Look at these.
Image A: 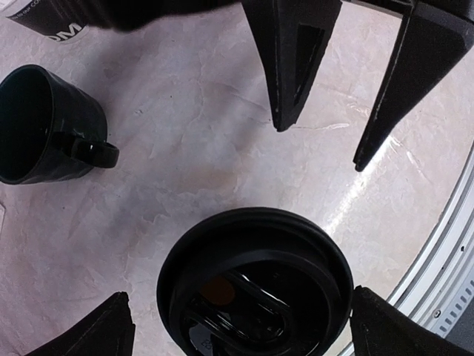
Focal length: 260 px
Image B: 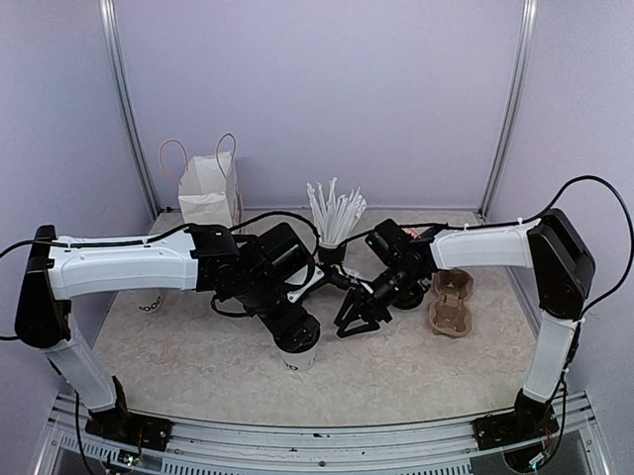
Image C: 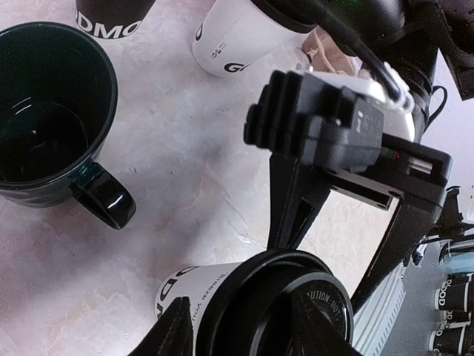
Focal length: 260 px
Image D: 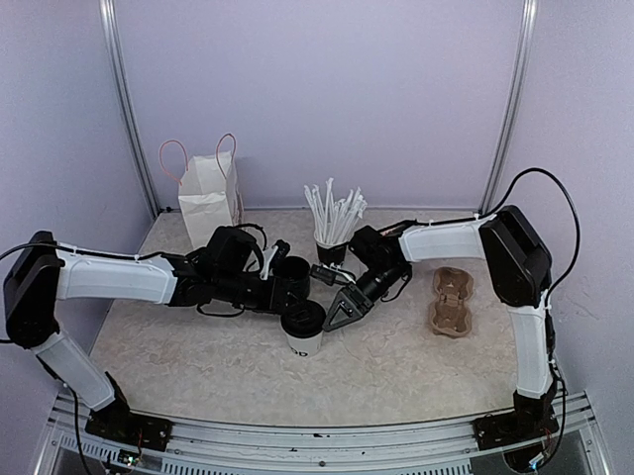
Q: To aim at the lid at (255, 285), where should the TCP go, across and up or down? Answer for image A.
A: Right by 0.6 centimetres; up by 0.9 centimetres.
